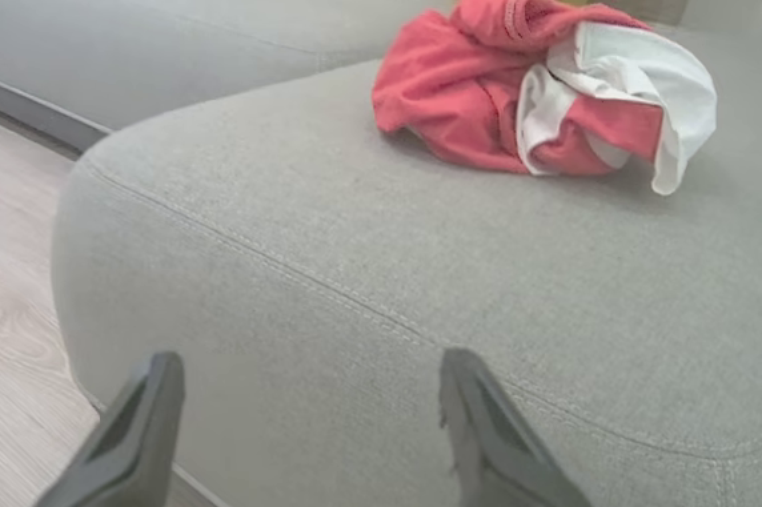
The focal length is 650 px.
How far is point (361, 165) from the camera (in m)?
0.457
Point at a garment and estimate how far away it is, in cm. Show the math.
Position in the image: (538, 87)
Opposite edges: (387, 54), (714, 123)
Span in the image = sqrt((714 - 387)^2 + (123 - 54)^2) = 334 px
Real span ≈ 22.8 cm
Depth = focal length * real span / span in the image = 650 * 22.8 / 334 = 44.4 cm
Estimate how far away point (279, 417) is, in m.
0.413
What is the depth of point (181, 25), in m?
0.983
